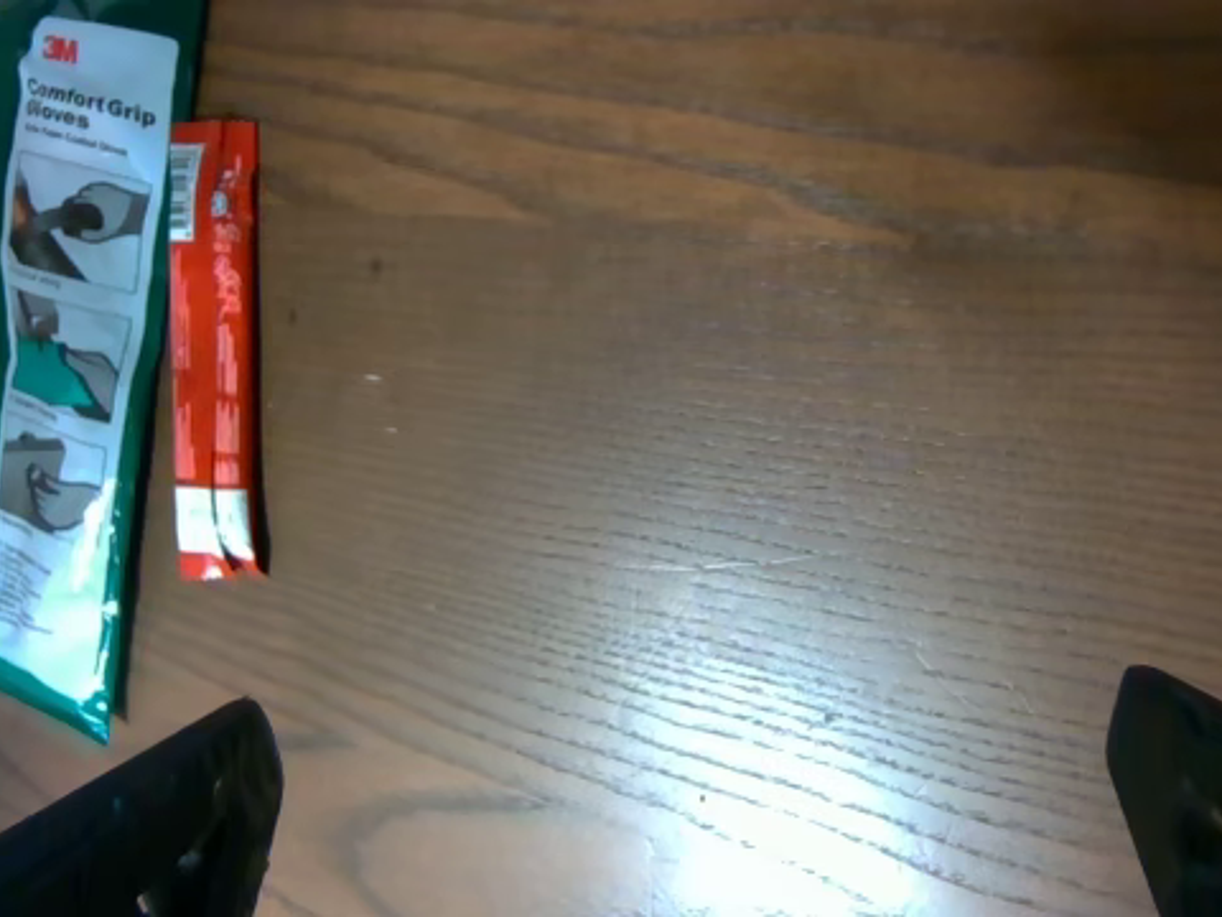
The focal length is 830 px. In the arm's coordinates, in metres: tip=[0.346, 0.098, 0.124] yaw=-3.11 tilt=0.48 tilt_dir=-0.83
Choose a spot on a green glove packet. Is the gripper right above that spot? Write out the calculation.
Green glove packet: pixel (31, 334)
Where the gripper would land: (838, 552)
Gap right in the picture ≈ -0.285 m
Gap up in the picture ≈ 0.063 m
Picture right, in the arm's axes = (cos(yaw), sin(yaw)) = (cos(-3.11), sin(-3.11)) = (-1.000, -0.032)
Picture up, in the arm's axes = (-sin(yaw), cos(yaw)) = (0.032, -1.000)
Move = gap right × picture right + gap up × picture up = -0.285 × (-1.000, -0.032) + 0.063 × (0.032, -1.000) = (0.287, -0.054) m
Goal = tip + move = (0.346, 0.098) + (0.287, -0.054) = (0.633, 0.044) m
Distance to move = √(0.287² + (-0.054)²) = 0.292 m
Lined up (within 0.02 m)? 0.292 ≥ 0.02, so no
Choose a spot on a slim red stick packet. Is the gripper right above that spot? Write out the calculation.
Slim red stick packet: pixel (212, 345)
Where the gripper would land: (838, 552)
Gap right in the picture ≈ -0.207 m
Gap up in the picture ≈ 0.059 m
Picture right, in the arm's axes = (cos(yaw), sin(yaw)) = (cos(-3.11), sin(-3.11)) = (-1.000, -0.032)
Picture up, in the arm's axes = (-sin(yaw), cos(yaw)) = (0.032, -1.000)
Move = gap right × picture right + gap up × picture up = -0.207 × (-1.000, -0.032) + 0.059 × (0.032, -1.000) = (0.209, -0.052) m
Goal = tip + move = (0.346, 0.098) + (0.209, -0.052) = (0.555, 0.046) m
Distance to move = √(0.209² + (-0.052)²) = 0.215 m
Lined up (within 0.02 m)? 0.215 ≥ 0.02, so no
